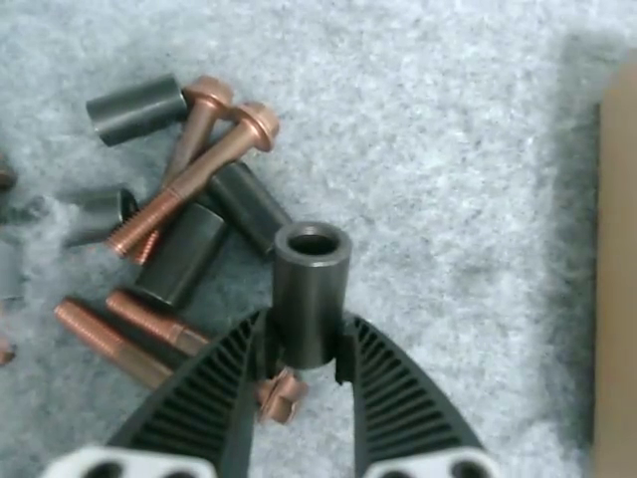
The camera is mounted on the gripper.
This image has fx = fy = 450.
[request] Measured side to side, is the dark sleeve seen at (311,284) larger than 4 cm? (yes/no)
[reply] No.
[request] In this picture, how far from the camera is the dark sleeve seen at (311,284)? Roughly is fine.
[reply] Looks like 0.11 m.
